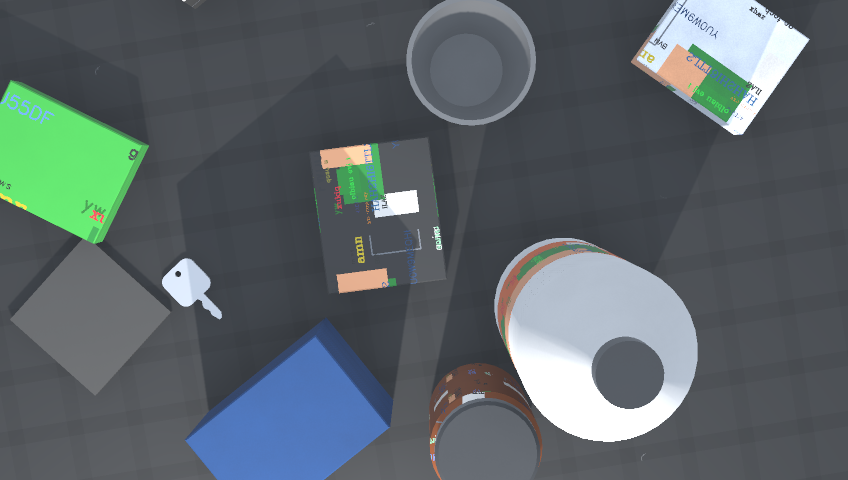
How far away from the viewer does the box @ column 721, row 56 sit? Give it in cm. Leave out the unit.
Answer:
93
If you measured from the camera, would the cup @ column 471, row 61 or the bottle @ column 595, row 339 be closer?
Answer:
bottle
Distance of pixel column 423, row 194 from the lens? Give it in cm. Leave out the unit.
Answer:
93
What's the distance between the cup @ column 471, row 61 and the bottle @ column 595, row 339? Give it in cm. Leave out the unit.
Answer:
32
